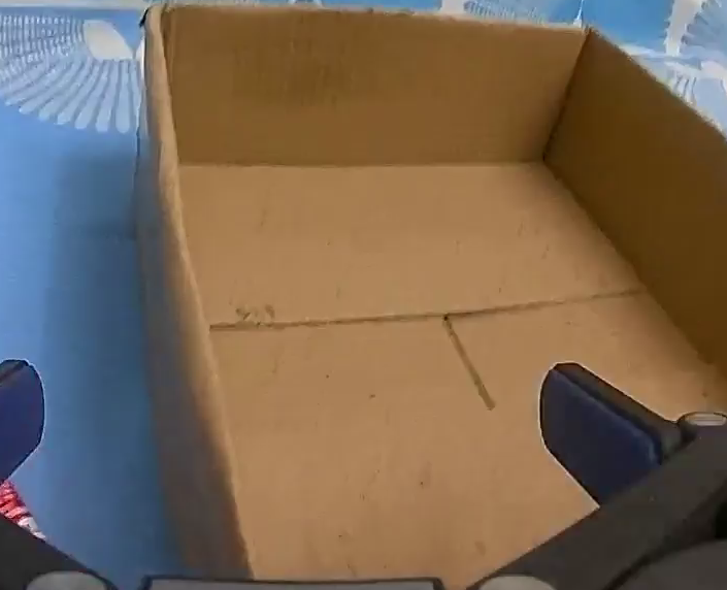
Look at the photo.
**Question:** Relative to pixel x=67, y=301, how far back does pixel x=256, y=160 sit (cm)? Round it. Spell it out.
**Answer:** seven centimetres

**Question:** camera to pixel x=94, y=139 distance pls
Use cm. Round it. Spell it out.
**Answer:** forty-nine centimetres

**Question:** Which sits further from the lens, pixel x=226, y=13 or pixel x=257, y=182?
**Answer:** pixel x=257, y=182

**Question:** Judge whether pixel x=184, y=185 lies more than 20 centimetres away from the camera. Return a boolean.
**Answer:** true

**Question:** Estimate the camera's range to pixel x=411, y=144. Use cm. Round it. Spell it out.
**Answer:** forty-eight centimetres

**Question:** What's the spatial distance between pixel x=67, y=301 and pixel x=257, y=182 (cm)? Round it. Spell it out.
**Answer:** thirteen centimetres

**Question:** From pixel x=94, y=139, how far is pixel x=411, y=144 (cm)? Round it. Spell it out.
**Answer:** twenty-two centimetres

